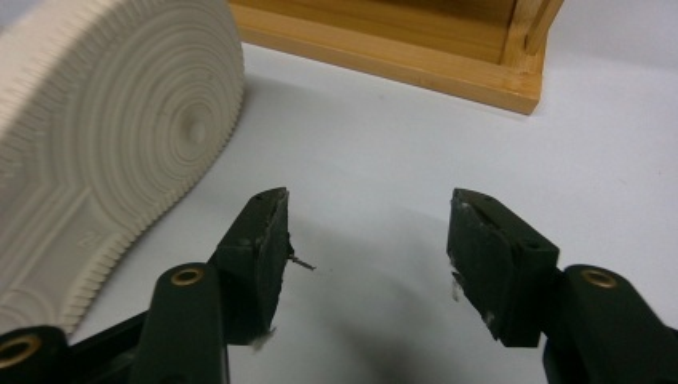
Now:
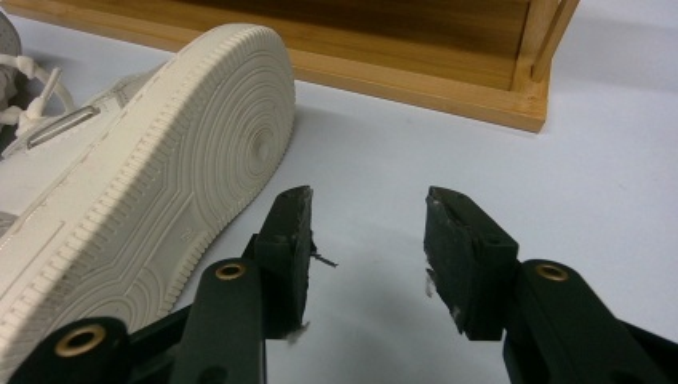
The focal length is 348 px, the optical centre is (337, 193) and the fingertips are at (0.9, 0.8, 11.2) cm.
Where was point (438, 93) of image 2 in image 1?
[417, 65]
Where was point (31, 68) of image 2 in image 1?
out of view
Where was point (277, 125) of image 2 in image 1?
[217, 100]
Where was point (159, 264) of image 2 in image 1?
[40, 283]
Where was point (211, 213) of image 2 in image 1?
[124, 211]
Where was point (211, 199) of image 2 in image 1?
[121, 193]
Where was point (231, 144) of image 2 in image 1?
[144, 124]
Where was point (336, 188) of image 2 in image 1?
[301, 176]
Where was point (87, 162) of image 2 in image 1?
out of view
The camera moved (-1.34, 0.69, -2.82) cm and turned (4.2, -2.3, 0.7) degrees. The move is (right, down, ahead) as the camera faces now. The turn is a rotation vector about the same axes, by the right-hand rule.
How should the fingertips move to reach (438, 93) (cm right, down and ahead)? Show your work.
Match in image 1: (417, 65)
Lens distortion: small
Corrected for the turn = (417, 65) rotated by (-4.2, 2.3, -0.7) degrees = (428, 91)
Shift in x = 428 - 438 = -10 px
Pixels from centre = 428 - 337 = 91 px
Depth = (focal length · move right - pixels from centre · move ahead) / shift = (348 · (-1.34) - 91 · (-2.82)) / (-10) = (-466.32 - (-256.62)) / (-10) = -209.7 / (-10) = 21.0 cm
Right of the camera = (x - centre x) · depth / focal length = (438 - 337) · 21.0 / 348 = 6.1 cm
Down from the camera = (y - centre y) · depth / focal length = (93 - 193) · 21.0 / 348 = -6.0 cm
From the fingertips = (right, down, depth) - fingertips = (6.1, -6.0, 21.0) - (0.9, 0.8, 11.2) = (5.2, -6.8, 9.8) cm
Between the fingers? no
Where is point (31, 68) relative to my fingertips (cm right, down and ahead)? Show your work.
Match in image 1: out of view, so can't triangulate
Depth ≈ 20.8 cm
Right of the camera ≈ -18.5 cm
Down from the camera ≈ -7.5 cm
From the fingertips = (right, down, depth) - fingertips = (-18.5, -7.5, 20.8) - (0.9, 0.8, 11.2) = (-19.4, -8.3, 9.6) cm
Between the fingers? no
